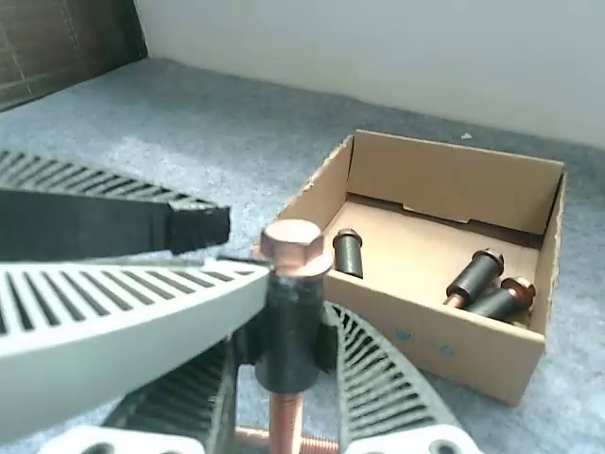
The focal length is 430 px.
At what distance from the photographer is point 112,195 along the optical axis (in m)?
0.108

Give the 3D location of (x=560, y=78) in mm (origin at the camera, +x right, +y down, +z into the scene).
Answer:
(225, -136, 390)

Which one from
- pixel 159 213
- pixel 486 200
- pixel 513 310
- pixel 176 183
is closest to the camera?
pixel 159 213

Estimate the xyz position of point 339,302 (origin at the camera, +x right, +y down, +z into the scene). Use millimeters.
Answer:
(14, 40, 227)

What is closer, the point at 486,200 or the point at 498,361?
the point at 498,361

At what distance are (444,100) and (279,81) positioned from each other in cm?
23.3

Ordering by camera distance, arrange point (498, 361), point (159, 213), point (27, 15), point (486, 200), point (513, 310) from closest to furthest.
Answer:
point (159, 213) → point (498, 361) → point (513, 310) → point (486, 200) → point (27, 15)

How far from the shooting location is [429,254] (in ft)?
0.977

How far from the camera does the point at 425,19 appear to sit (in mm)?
430

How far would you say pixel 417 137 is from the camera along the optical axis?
1.435 feet

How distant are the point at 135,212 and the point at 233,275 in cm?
3.4

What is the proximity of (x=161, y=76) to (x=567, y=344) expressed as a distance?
2.048ft

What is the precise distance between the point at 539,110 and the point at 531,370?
0.308 meters

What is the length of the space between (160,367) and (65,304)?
0.063 feet

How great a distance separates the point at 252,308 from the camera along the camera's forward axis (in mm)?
97

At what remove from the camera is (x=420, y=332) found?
0.212 m

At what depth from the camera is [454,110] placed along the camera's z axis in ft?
1.519

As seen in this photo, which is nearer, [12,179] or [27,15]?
[12,179]

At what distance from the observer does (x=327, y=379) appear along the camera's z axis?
230 millimetres

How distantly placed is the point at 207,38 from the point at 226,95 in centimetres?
11.6

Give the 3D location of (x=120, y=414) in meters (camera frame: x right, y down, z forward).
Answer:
(-0.035, 0.034, 0.077)

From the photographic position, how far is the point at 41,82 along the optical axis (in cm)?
62.2
